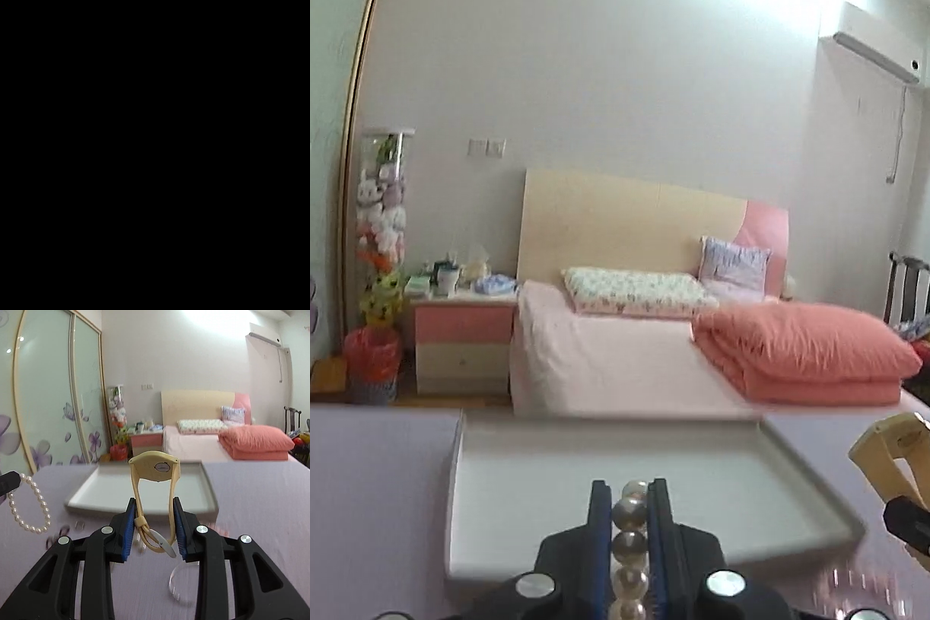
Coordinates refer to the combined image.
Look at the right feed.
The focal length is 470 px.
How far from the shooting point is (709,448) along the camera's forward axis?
1.568 ft

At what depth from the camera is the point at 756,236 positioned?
2.54 metres

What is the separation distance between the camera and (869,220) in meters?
2.84

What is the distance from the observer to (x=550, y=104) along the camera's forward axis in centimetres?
213.0

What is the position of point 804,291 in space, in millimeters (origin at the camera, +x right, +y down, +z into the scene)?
(1172, -142, 2827)

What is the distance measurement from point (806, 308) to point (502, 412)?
137.9 centimetres

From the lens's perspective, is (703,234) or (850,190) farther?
(850,190)

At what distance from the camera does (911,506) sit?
167 mm

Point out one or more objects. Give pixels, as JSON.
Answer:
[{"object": "pearl bracelet", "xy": [630, 585]}]

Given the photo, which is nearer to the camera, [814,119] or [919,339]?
[919,339]

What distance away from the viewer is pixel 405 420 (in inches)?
17.64

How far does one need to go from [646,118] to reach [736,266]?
903 millimetres

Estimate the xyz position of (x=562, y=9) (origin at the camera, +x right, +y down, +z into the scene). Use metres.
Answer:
(-0.288, -1.532, 1.996)

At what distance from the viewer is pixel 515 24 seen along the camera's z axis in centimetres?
195.8

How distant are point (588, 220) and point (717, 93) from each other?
3.336ft

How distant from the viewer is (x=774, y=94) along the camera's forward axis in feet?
7.93

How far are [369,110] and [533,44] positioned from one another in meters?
0.84

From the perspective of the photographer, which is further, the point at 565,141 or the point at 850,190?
the point at 850,190
